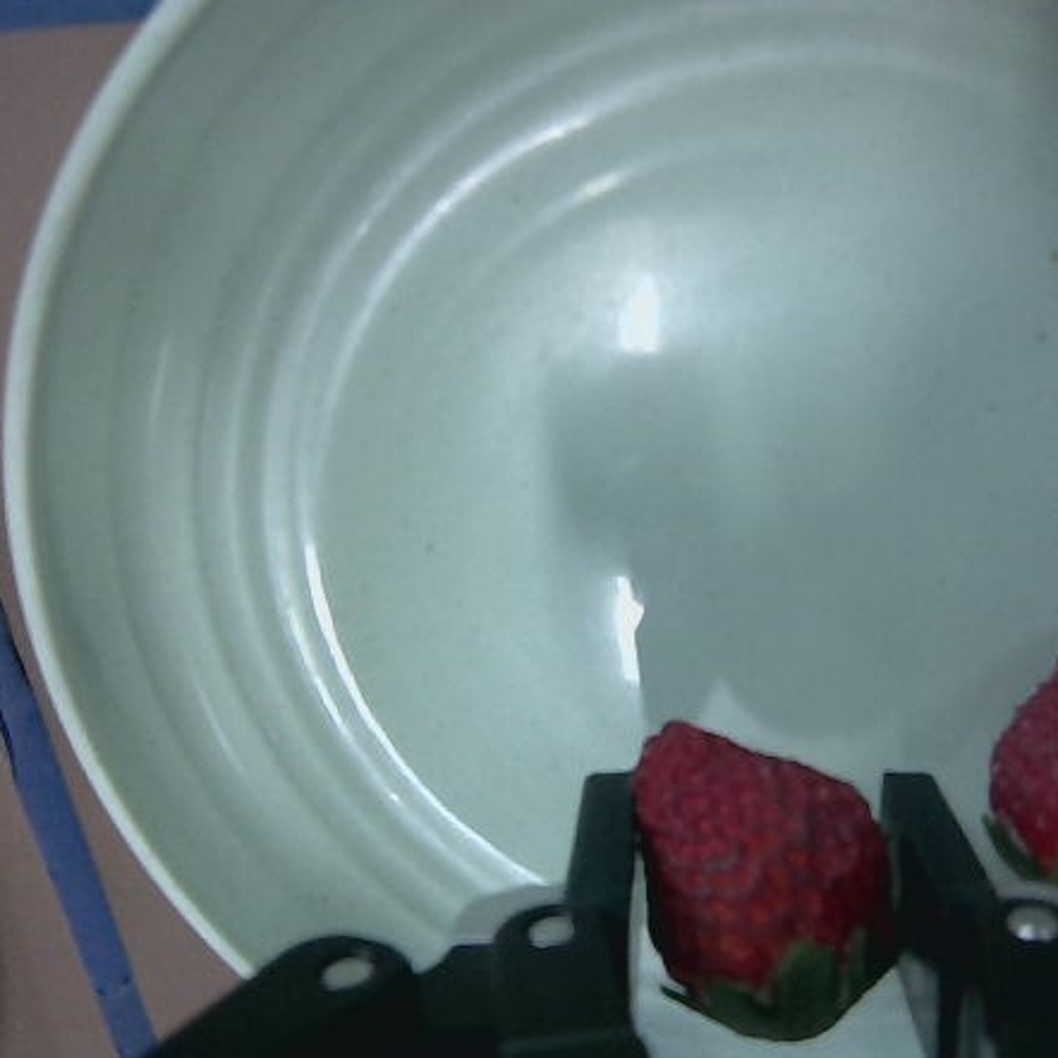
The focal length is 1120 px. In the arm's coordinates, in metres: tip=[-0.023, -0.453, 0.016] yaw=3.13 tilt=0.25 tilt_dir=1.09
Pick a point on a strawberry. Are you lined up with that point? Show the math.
Strawberry: at (764, 870)
Where the gripper would land: (762, 842)
Error right in the picture ~ 0.002 m
Error up in the picture ~ 0.015 m (measured in the arm's xy plane; from this camera angle, the point appears below the landing spot)
Picture right, in the arm's axes = (cos(yaw), sin(yaw)) = (cos(3.13), sin(3.13)) = (-1.000, 0.012)
Picture up, in the arm's axes = (-sin(yaw), cos(yaw)) = (-0.012, -1.000)
Move = error right * picture right + error up * picture up = 0.002 * (-1.000, 0.012) + 0.015 * (-0.012, -1.000) = (-0.002, -0.015) m
Target = tip + move = (-0.023, -0.453) + (-0.002, -0.015) = (-0.025, -0.468) m
Length of the move = sqrt((-0.002)**2 + (-0.015)**2) = 0.015 m
Lined up (within 0.02 m)? 0.015 < 0.02, so yes
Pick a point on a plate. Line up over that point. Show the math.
Plate: at (783, 455)
Where the gripper would land: (762, 842)
Error right in the picture ~ 0.002 m
Error up in the picture ~ 0.054 m
Picture right, in the arm's axes = (cos(yaw), sin(yaw)) = (cos(3.13), sin(3.13)) = (-1.000, 0.012)
Picture up, in the arm's axes = (-sin(yaw), cos(yaw)) = (-0.012, -1.000)
Move = error right * picture right + error up * picture up = 0.002 * (-1.000, 0.012) + 0.054 * (-0.012, -1.000) = (-0.003, -0.054) m
Target = tip + move = (-0.023, -0.453) + (-0.003, -0.054) = (-0.026, -0.507) m
Length of the move = sqrt((-0.003)**2 + (-0.054)**2) = 0.054 m
Already lined up (within 0.02 m)? 0.054 >= 0.02, so no
